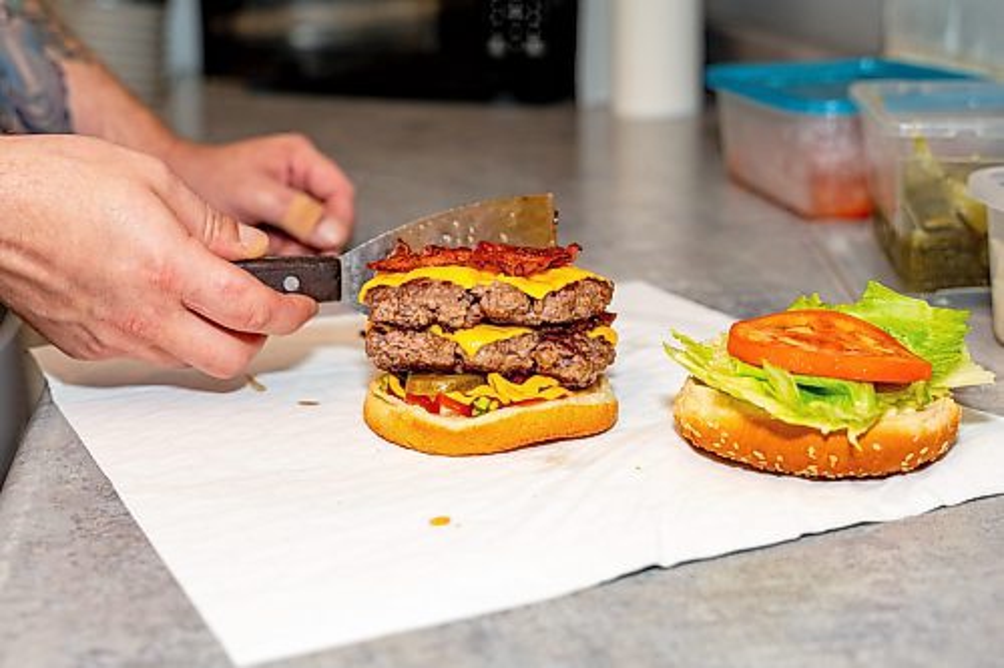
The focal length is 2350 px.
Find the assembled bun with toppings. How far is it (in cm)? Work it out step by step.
Position in the image: (828, 388)
Edge pixels: (675, 404), (988, 372)
Size in the image = sqrt((988 - 675)^2 + (404 - 372)^2) = 315 px
Actual size ≈ 11.8 cm
Depth = focal length * actual size / size in the image = 2350 * 11.8 / 315 = 88.0 cm
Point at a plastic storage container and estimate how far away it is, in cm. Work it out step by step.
Position in the image: (802, 129)
Edge pixels: (721, 133), (966, 77)
Size in the image = sqrt((966 - 721)^2 + (133 - 77)^2) = 251 px
Actual size ≈ 14.3 cm
Depth = focal length * actual size / size in the image = 2350 * 14.3 / 251 = 133.9 cm
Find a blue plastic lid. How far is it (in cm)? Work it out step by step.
Position in the image: (814, 81)
Edge pixels: (707, 85), (976, 77)
Size in the image = sqrt((976 - 707)^2 + (85 - 77)^2) = 269 px
Actual size ≈ 16.3 cm
Depth = focal length * actual size / size in the image = 2350 * 16.3 / 269 = 142.4 cm
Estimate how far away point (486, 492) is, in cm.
87.6
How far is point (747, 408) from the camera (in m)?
0.884
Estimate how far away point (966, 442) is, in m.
0.906
